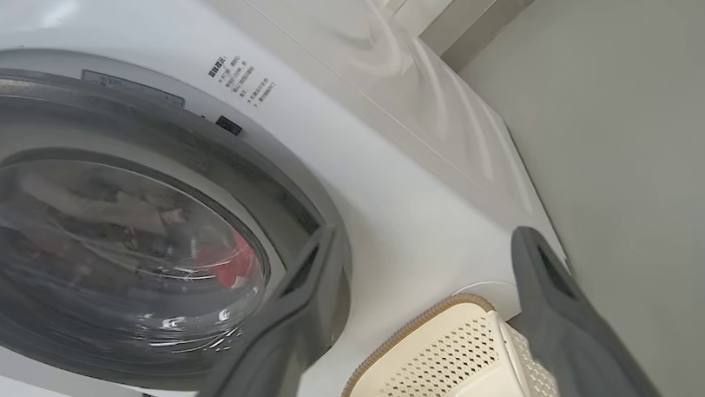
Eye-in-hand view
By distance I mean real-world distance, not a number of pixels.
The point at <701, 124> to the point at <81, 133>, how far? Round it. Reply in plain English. In the real scene, the point at <701, 124> and the point at <81, 133> are separated by 67 centimetres, point to point.
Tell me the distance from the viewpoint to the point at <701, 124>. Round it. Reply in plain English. The distance between the lens and the point at <701, 124> is 48 centimetres.
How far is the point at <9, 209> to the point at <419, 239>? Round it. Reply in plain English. A straight line from the point at <9, 209> to the point at <419, 239> would be 43 centimetres long.
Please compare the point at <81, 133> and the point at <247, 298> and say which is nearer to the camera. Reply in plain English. Between the point at <81, 133> and the point at <247, 298>, the one that comes first in depth is the point at <81, 133>.
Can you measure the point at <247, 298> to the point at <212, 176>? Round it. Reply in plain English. From the point at <247, 298> to the point at <212, 176> it is 25 centimetres.
